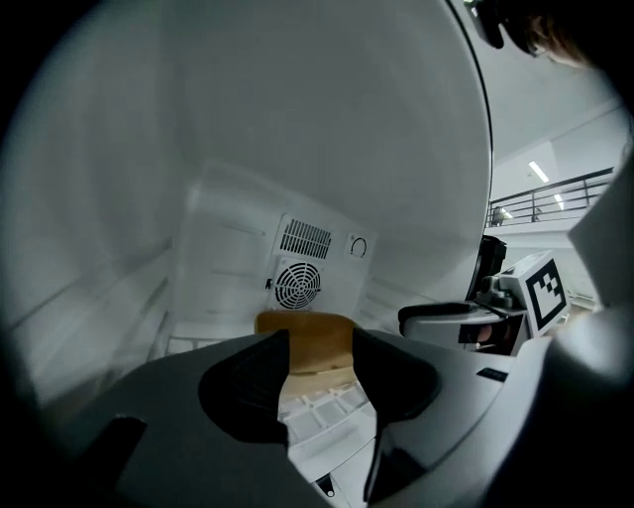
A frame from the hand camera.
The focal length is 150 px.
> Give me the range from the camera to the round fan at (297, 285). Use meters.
0.225m from the camera.
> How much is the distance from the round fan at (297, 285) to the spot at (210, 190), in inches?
Best guess: 6.8in.
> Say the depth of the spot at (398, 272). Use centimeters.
That's 28.2cm.
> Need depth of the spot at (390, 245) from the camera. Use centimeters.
I'd estimate 30.6cm.
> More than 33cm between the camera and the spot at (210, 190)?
Nope
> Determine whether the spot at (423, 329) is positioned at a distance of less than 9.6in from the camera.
Yep
